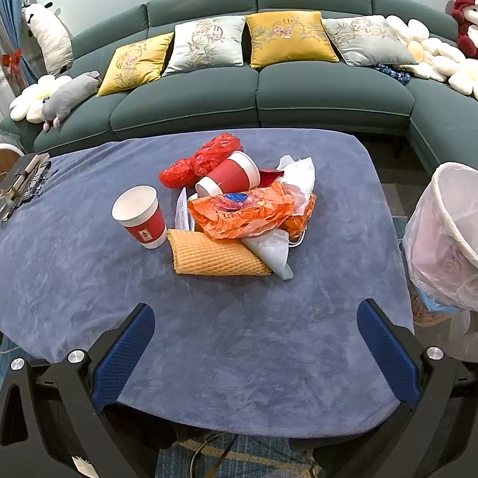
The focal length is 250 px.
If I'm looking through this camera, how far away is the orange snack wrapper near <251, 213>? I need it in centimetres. About 33.5 cm from the camera.
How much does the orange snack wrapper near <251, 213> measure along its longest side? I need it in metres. I'd say 0.134 m.
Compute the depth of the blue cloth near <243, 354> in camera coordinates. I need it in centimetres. Roughly 27.3 cm.
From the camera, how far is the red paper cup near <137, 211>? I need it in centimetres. It's 32.1 cm away.
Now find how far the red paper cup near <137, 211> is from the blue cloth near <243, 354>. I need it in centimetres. 23.7 cm
